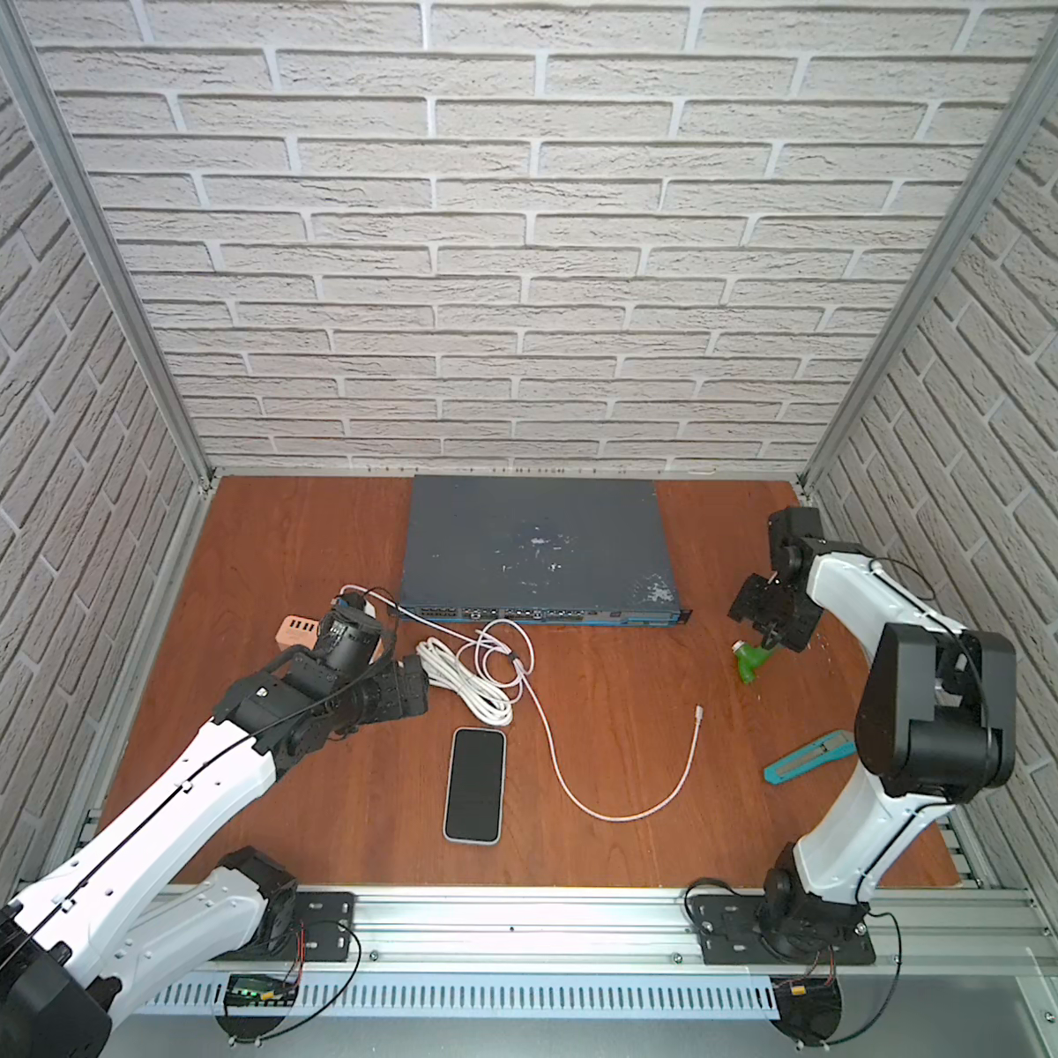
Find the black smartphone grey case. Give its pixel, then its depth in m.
(474, 809), 0.836 m
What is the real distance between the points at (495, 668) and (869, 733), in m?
0.529
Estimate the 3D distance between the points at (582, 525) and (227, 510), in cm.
64.9
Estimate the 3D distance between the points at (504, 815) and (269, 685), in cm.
42.3
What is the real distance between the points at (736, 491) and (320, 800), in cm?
91.0
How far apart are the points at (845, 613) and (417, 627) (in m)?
0.577
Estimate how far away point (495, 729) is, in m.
0.894
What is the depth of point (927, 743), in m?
0.499
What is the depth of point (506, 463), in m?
1.257
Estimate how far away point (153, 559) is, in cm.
109.5
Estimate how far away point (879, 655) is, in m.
0.532
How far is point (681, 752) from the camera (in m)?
0.894
